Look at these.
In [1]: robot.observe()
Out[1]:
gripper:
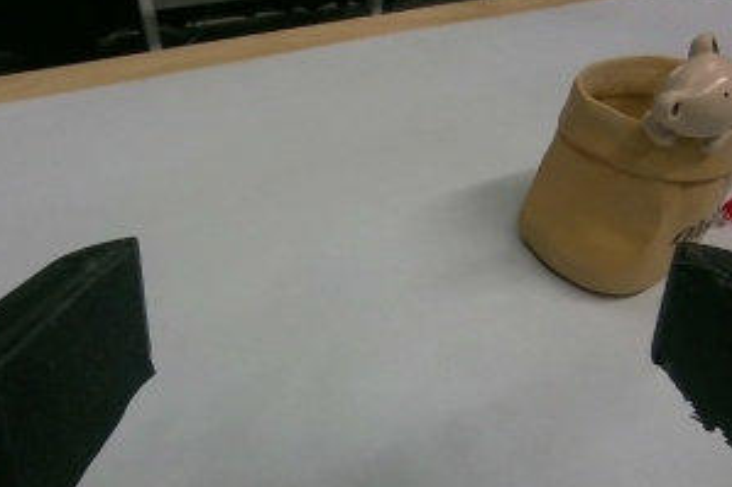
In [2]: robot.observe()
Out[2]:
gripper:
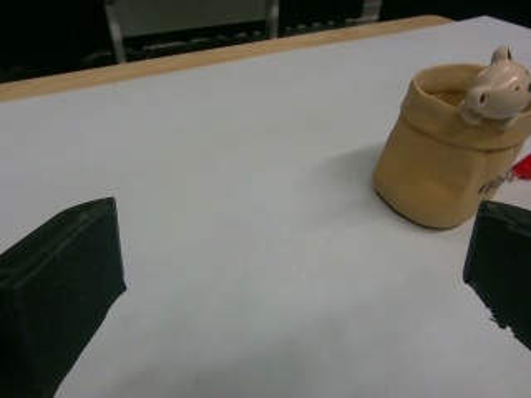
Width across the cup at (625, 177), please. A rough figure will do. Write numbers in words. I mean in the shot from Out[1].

seven centimetres

